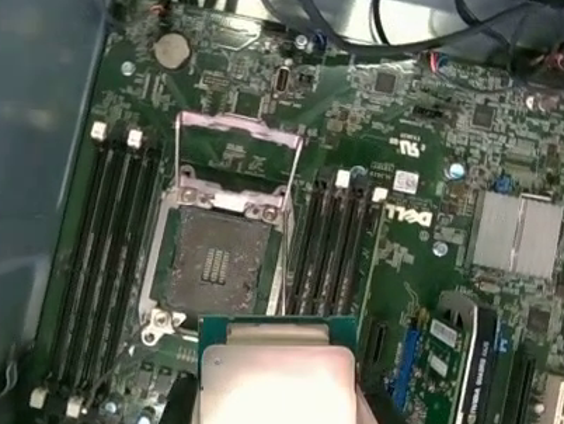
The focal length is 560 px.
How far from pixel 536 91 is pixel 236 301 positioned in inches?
8.20

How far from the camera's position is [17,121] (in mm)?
231

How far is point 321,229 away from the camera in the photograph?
314 millimetres

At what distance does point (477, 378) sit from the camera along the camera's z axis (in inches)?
9.91

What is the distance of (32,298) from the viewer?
12.06 inches

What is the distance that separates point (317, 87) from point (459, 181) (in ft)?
0.314

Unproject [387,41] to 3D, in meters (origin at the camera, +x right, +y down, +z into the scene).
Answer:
(0.061, -0.099, 0.321)

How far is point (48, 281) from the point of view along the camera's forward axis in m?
0.313

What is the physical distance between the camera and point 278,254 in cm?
31.5

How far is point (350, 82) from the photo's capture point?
318 millimetres

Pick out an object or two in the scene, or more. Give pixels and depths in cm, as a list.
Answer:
- motherboard (434, 129): 32.0 cm
- cpu (275, 410): 15.5 cm

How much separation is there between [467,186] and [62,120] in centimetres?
22.6

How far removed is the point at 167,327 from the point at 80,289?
0.054 m

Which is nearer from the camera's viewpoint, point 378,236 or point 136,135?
point 136,135

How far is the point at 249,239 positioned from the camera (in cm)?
31.3

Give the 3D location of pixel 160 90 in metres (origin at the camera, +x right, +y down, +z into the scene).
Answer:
(-0.070, -0.070, 0.314)

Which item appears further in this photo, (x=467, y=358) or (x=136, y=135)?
(x=136, y=135)

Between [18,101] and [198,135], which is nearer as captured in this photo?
[18,101]
